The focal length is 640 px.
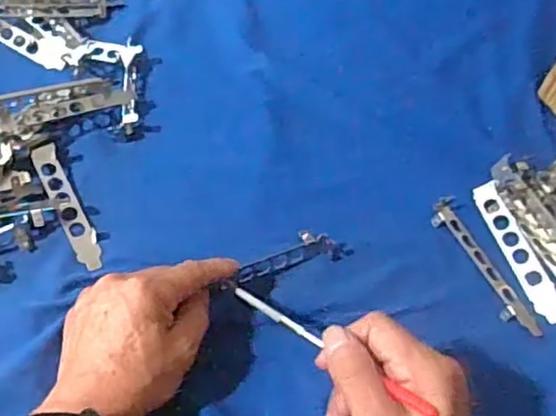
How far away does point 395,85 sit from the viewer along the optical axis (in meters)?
0.623

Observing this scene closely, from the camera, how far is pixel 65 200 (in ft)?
1.622

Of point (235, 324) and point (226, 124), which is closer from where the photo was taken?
point (235, 324)

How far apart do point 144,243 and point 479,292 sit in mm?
256

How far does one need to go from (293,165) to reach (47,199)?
0.674 ft

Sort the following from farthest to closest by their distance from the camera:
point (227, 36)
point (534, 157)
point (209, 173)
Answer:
point (227, 36)
point (534, 157)
point (209, 173)

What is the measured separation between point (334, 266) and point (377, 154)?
0.389ft

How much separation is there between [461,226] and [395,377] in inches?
8.24

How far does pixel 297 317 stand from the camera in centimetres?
48.7

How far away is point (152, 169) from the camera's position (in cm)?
52.7

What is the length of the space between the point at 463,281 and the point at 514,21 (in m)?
0.310

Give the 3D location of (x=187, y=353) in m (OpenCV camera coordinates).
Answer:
(-0.056, 0.090, 0.397)

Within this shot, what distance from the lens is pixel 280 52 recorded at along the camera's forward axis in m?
0.636

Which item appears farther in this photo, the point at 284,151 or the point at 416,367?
the point at 284,151

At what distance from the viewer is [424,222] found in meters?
0.539

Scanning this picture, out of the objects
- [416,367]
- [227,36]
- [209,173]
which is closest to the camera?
[416,367]

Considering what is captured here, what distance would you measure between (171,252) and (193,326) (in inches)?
3.47

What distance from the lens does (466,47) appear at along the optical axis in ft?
2.133

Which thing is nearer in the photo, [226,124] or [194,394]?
[194,394]

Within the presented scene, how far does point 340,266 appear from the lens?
51.0 cm

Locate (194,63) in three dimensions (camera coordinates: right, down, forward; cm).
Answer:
(-8.1, -14.1, 61.7)

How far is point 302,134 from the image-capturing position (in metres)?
0.574

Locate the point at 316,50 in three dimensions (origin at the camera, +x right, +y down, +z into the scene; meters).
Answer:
(0.037, -0.156, 0.641)
